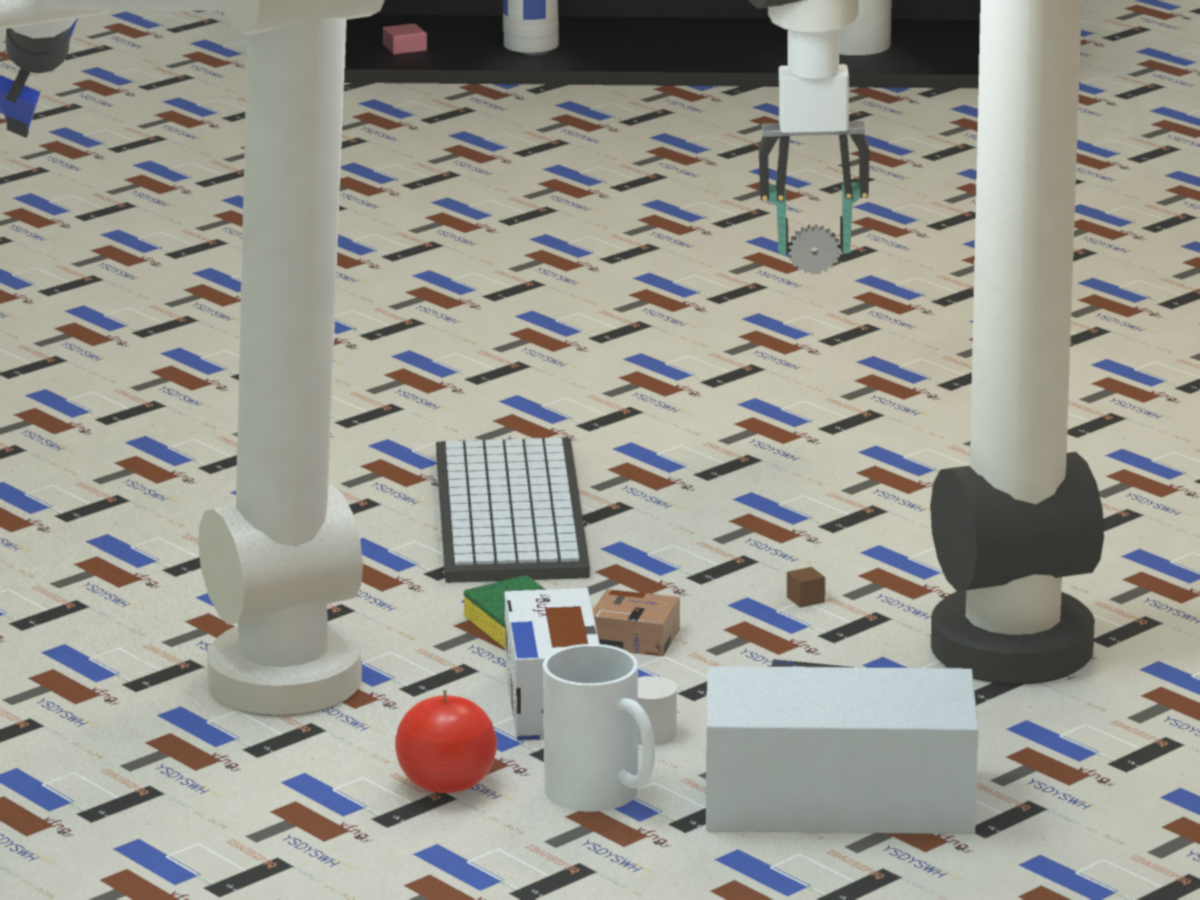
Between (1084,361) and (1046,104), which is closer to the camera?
(1046,104)

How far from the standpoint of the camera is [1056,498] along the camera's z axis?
11.582ft

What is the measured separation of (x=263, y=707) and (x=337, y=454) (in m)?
0.570

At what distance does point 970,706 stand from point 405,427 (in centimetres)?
94.7

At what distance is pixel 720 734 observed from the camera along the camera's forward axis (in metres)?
3.284

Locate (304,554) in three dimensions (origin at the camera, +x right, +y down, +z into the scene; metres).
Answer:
(-0.245, 0.087, 3.478)

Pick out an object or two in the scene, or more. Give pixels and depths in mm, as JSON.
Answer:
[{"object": "mug", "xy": [594, 728], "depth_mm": 3323}, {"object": "box", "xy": [841, 750], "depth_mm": 3286}]

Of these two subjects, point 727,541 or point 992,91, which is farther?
point 727,541

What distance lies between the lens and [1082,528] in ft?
11.596

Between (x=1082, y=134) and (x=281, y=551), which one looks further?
(x=1082, y=134)

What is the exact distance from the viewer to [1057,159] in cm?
341.7

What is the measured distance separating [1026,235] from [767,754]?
490 millimetres

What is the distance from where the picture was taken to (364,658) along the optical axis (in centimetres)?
361.4

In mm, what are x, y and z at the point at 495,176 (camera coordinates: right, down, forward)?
(-119, -312, 4788)

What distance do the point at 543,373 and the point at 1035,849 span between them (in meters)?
1.091

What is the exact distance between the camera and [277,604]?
348.5 centimetres

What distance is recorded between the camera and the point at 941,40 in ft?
17.067

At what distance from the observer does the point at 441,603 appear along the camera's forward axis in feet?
12.197
